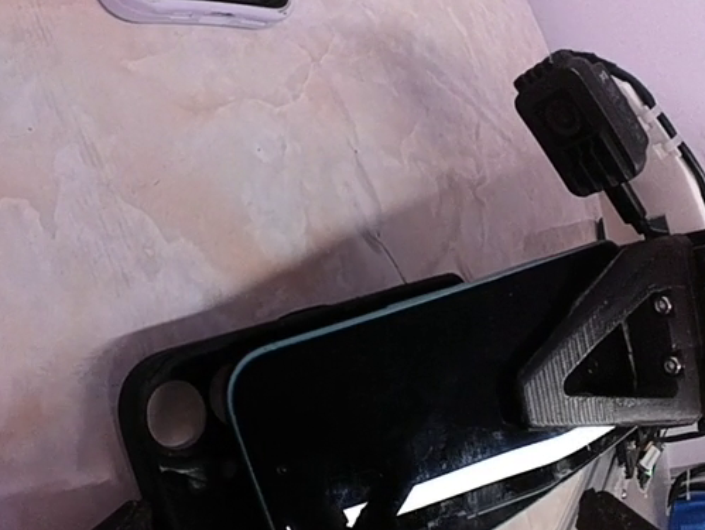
The camera sees the surface at (623,12) at a depth of 55.0 centimetres.
The vector from the surface at (623,12) to the surface at (687,212) has a length of 55.7 centimetres.
Between the surface at (687,212) and the surface at (425,143), the one closer to the camera is the surface at (687,212).
Of the two, the surface at (424,448) and the surface at (538,291), the one nearest the camera is the surface at (424,448).
The surface at (656,389) and the surface at (538,291) sit about 5.8 centimetres from each other.
The range from the camera to the surface at (612,395) is 14.0 centimetres.
